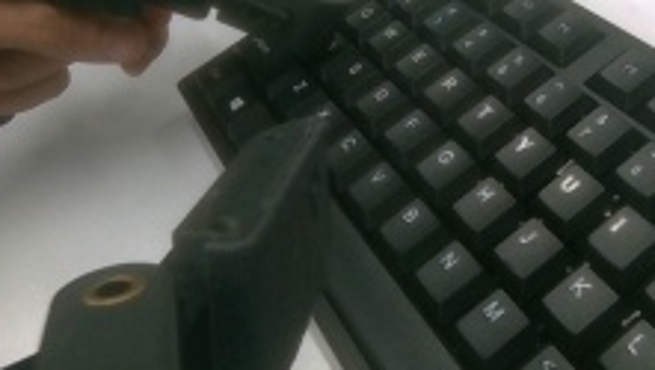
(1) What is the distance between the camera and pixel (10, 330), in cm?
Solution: about 24.6 cm
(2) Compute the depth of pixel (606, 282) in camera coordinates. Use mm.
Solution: about 146 mm
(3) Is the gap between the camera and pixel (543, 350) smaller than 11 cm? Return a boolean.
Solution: false
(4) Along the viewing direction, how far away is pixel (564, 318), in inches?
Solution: about 5.7 in
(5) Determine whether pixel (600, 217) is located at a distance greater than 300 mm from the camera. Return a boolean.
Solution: false
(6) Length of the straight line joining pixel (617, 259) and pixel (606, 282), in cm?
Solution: about 0.7 cm
